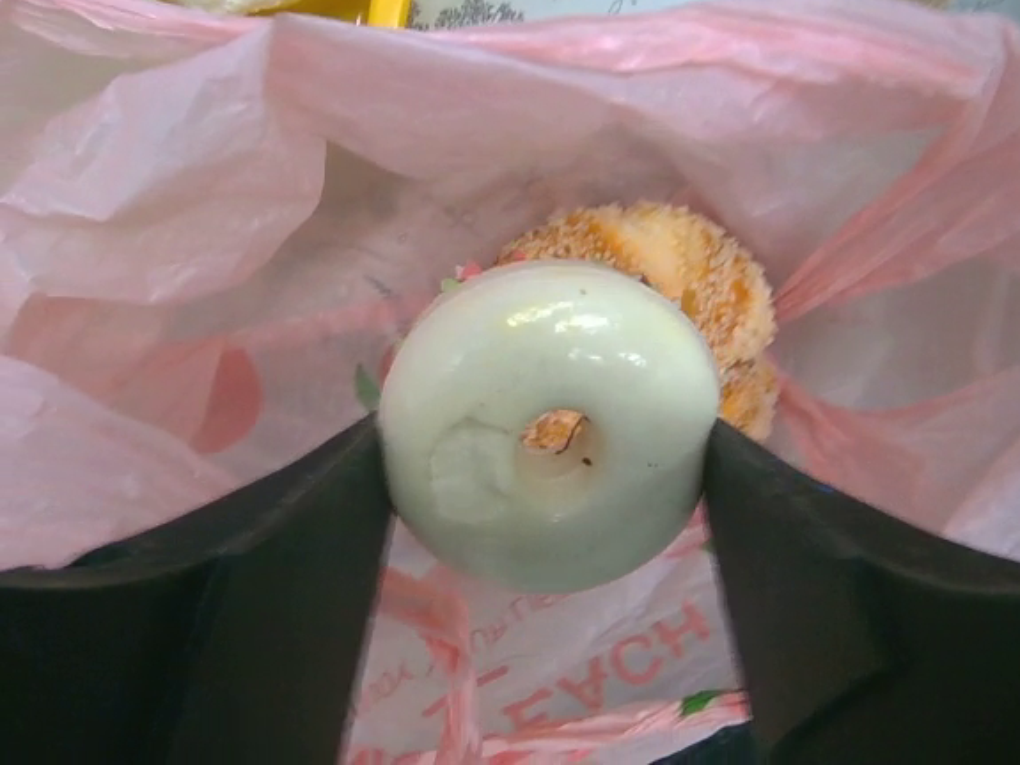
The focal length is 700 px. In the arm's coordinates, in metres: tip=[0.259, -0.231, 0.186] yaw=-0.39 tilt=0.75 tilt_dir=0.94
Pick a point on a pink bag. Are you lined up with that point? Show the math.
Pink bag: pixel (238, 197)
Where the gripper would land, going straight down: (547, 429)
Offset right in the image ≈ -0.060 m
Offset up in the image ≈ 0.049 m
Image right, in the arm's axes = (cos(yaw), sin(yaw)) = (cos(-0.39), sin(-0.39)) = (0.925, -0.380)
Image up, in the arm's axes = (-sin(yaw), cos(yaw)) = (0.380, 0.925)
Move = offset right × image right + offset up × image up = -0.060 × (0.925, -0.380) + 0.049 × (0.380, 0.925) = (-0.037, 0.068) m
New position = tip + move = (0.259, -0.231) + (-0.037, 0.068) = (0.222, -0.163) m
Distance to move = √((-0.037)² + 0.068²) = 0.077 m
Lined up (within 0.02 m)? 0.077 ≥ 0.02, so no
